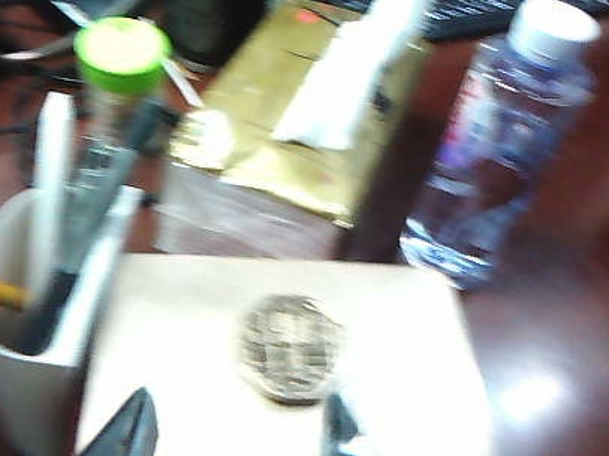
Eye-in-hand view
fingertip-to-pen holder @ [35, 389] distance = 19.4 cm.
